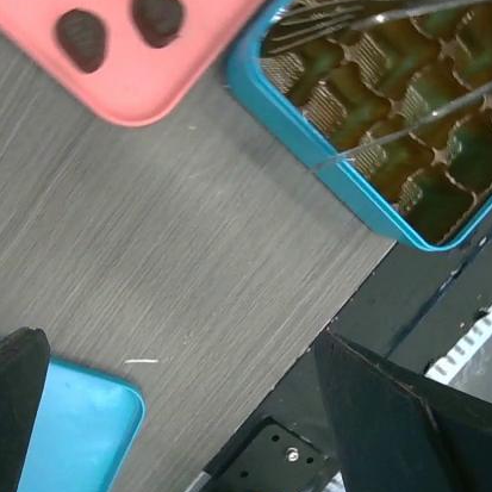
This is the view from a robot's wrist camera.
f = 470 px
the pink tray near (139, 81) distance from lens (centimeters) = 29.1
the pink tray horizontal side vs hand = left
